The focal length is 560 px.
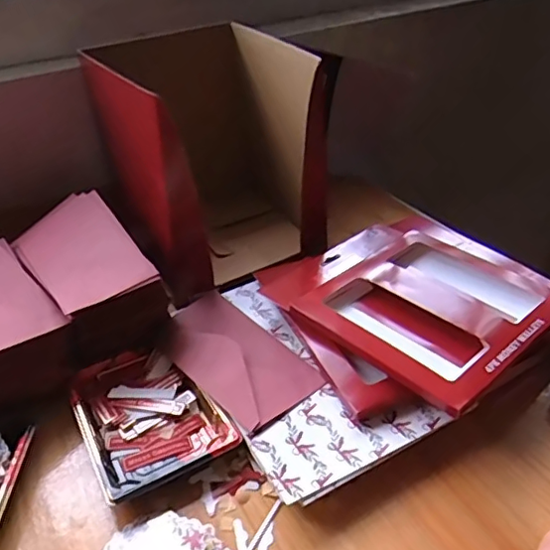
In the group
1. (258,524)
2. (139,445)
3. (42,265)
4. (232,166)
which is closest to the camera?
(258,524)

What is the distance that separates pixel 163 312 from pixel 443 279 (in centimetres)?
28.8

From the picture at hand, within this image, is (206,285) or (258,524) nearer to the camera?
(258,524)

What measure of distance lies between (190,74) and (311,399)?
448 mm

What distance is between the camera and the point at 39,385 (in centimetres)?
50.2

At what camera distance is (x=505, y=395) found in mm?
501

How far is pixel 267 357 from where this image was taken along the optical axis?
52.6cm

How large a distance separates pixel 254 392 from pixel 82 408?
0.522 feet

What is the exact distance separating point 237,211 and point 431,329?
1.127ft

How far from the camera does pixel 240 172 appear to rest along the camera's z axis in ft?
2.531

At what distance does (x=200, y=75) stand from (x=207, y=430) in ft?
1.488

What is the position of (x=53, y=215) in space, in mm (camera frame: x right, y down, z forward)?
(-252, -67, 640)

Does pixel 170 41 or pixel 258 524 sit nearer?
pixel 258 524

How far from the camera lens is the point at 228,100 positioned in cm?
75.2

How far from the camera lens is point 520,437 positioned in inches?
18.51

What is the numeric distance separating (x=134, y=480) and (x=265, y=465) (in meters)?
0.111

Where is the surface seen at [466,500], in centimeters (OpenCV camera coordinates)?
(14.5, 17.1, 42.7)

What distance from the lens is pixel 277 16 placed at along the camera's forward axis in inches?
34.50

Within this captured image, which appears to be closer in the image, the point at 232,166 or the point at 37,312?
the point at 37,312

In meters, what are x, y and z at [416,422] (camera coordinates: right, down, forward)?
(0.115, 0.120, 0.459)

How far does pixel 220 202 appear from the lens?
762 mm

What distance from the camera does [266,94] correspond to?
2.289ft

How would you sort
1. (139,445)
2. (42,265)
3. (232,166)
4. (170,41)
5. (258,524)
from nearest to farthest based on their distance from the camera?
(258,524) → (139,445) → (42,265) → (170,41) → (232,166)
